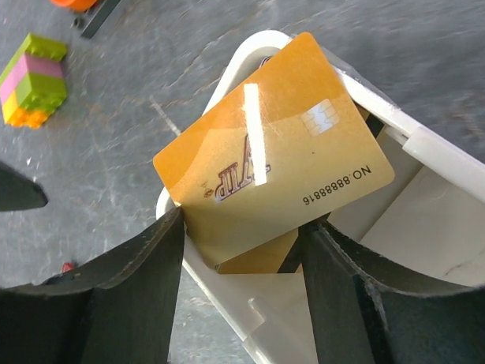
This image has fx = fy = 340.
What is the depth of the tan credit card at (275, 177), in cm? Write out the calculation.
True span ≈ 5.1 cm
Edge pixels: (228, 94), (302, 223)
Span in the image = √((302 - 228)² + (223 - 94)²) = 149 px
Depth = focal length · true span / span in the image = 340 · 5.1 / 149 = 11.6 cm
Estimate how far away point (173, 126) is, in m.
0.235
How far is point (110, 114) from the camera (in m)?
0.279
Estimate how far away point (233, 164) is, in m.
0.123
